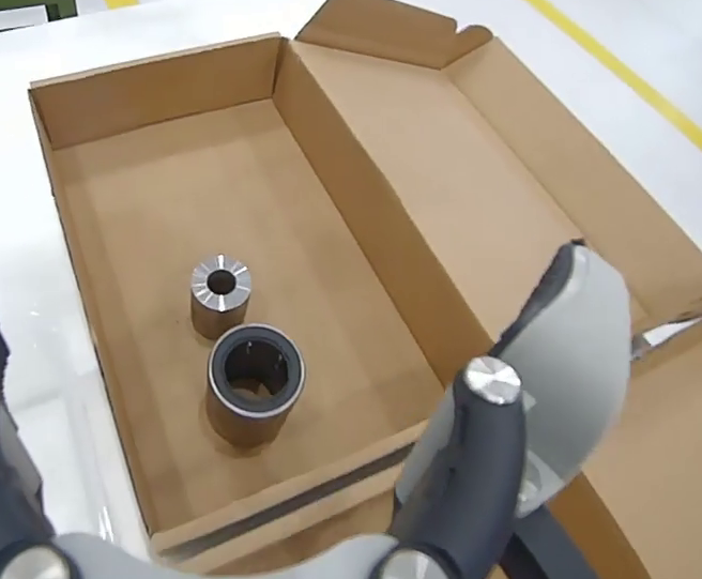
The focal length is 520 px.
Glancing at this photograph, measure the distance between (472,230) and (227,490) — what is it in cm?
23.0

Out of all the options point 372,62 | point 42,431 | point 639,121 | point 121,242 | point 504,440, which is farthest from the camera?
point 639,121

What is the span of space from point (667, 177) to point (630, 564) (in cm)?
139.8

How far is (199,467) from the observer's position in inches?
11.91

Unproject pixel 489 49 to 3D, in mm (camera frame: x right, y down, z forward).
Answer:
(141, -245, 526)

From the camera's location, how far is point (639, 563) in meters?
0.277

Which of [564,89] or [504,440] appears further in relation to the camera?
[564,89]

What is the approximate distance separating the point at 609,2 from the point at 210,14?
1.867 meters

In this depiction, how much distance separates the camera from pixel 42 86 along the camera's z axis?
12.74 inches

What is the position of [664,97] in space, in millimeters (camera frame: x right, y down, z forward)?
(927, -571, 1608)

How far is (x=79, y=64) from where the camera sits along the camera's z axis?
426 millimetres

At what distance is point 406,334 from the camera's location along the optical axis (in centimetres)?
37.5

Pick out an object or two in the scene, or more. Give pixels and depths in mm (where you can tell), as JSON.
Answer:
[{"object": "steel bush", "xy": [219, 295], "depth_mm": 301}, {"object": "dark ring", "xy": [254, 382]}]

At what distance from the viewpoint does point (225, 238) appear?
0.376m

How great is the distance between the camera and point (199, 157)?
0.404m

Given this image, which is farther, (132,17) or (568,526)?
(132,17)

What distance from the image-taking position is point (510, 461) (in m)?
0.083

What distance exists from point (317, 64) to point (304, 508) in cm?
32.0
